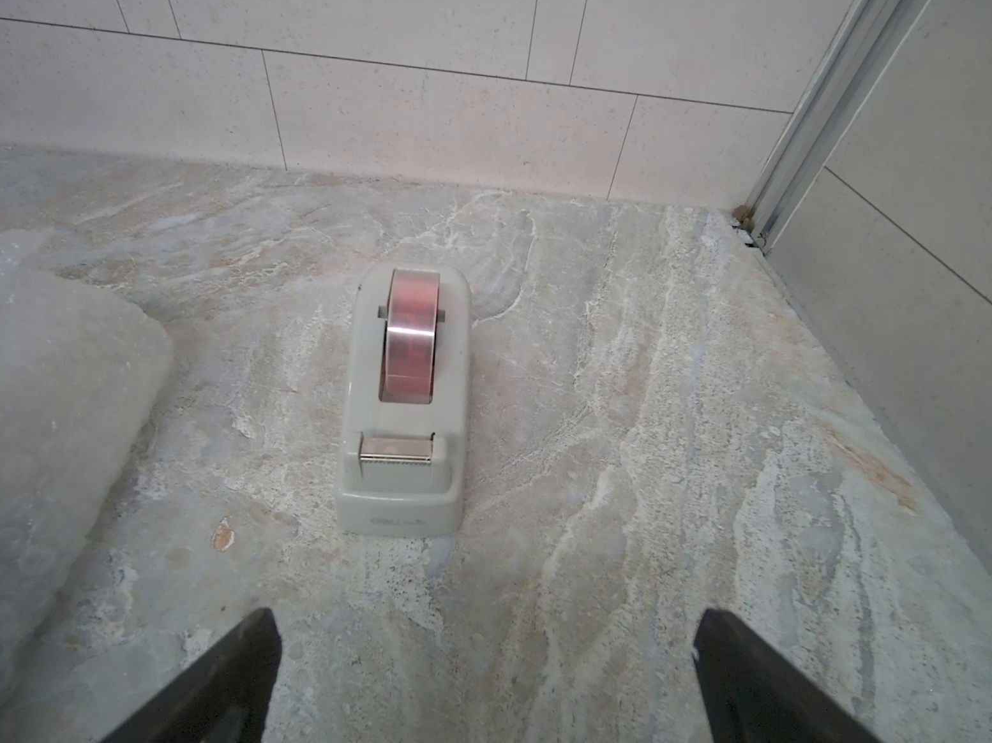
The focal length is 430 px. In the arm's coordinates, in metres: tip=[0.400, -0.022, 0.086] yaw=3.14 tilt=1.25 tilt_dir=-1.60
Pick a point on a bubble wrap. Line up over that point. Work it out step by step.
Bubble wrap: pixel (30, 364)
Spot straight below the gripper: (470, 699)
Offset right in the picture ~ -0.165 m
Offset up in the picture ~ 0.080 m
Picture right, in the arm's axes = (cos(yaw), sin(yaw)) = (cos(3.14), sin(3.14)) = (-1.000, 0.002)
Picture up, in the arm's axes = (-sin(yaw), cos(yaw)) = (-0.002, -1.000)
Move = offset right * picture right + offset up * picture up = -0.165 * (-1.000, 0.002) + 0.080 * (-0.002, -1.000) = (0.165, -0.080) m
Goal = tip + move = (0.400, -0.022) + (0.165, -0.080) = (0.565, -0.102) m
Length of the move = sqrt(0.165**2 + (-0.080)**2) = 0.183 m
Lined up to begin with (within 0.02 m)? 0.183 >= 0.02, so no
